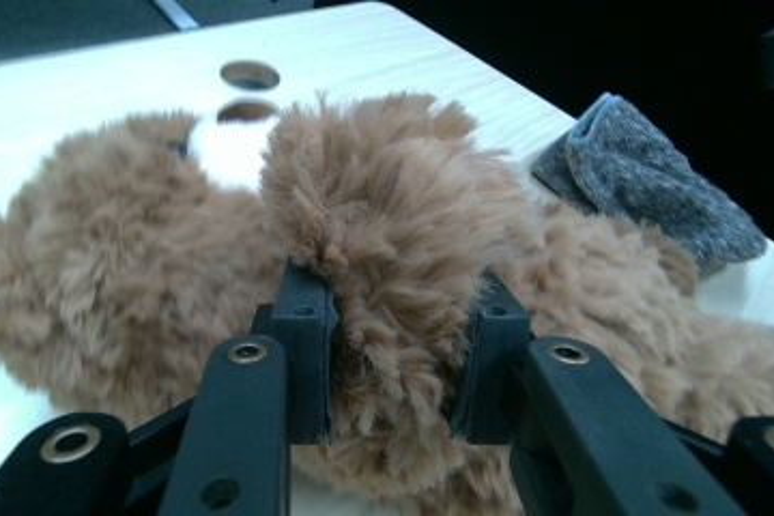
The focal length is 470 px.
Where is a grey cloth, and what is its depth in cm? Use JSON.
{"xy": [652, 183], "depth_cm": 31.7}
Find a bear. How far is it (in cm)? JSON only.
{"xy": [130, 248], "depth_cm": 11.1}
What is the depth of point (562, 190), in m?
0.35
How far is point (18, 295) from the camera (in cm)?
10.6
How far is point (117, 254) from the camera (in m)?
0.11
